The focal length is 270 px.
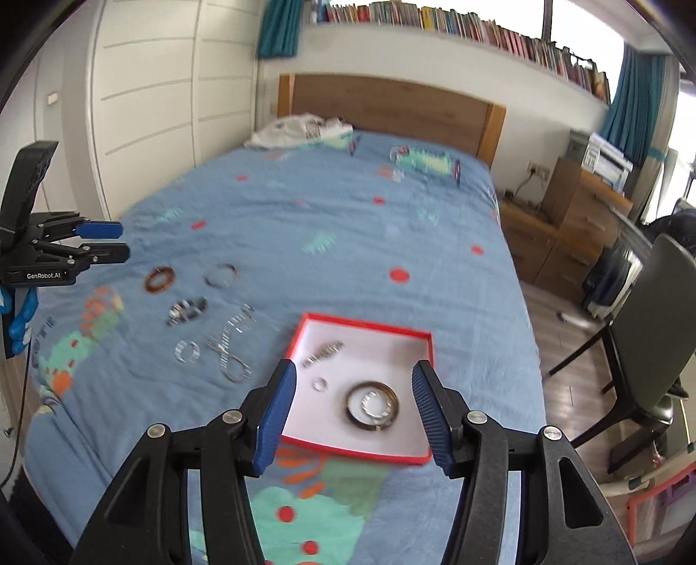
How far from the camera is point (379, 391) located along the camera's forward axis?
1.209ft

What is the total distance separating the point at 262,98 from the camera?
5.341 feet

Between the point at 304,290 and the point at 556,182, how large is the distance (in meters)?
1.793

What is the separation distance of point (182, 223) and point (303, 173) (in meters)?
0.539

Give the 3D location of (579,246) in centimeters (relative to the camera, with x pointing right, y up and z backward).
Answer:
(140.1, 31.3, -120.8)

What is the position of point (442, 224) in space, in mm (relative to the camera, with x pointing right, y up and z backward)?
(281, 231, -803)

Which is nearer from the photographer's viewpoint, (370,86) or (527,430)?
(527,430)

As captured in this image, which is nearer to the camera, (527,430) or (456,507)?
(456,507)

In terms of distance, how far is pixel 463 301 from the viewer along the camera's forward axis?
0.532m

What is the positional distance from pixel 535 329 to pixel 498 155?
1133 mm

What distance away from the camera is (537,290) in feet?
4.830

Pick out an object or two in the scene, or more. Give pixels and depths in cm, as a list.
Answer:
- red-rimmed white box (370, 326): 42.2 cm

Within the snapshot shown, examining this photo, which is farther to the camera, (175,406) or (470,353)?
(470,353)

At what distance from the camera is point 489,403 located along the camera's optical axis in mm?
357

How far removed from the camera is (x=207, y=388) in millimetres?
332

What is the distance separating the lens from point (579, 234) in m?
1.172

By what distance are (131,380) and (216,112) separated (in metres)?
1.817

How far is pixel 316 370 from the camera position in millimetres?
388
